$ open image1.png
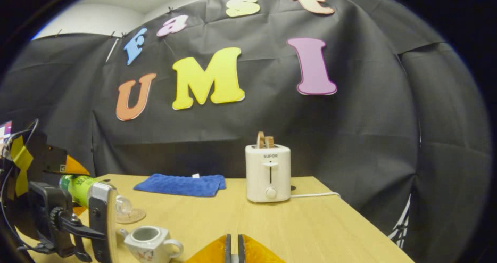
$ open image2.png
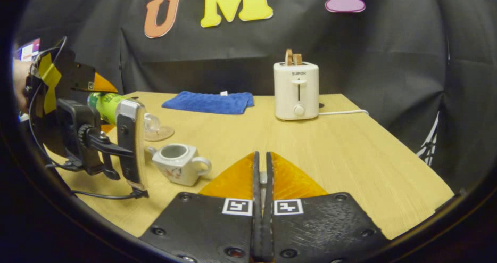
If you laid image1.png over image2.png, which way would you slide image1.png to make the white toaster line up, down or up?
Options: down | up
up
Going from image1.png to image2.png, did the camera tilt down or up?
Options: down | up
down
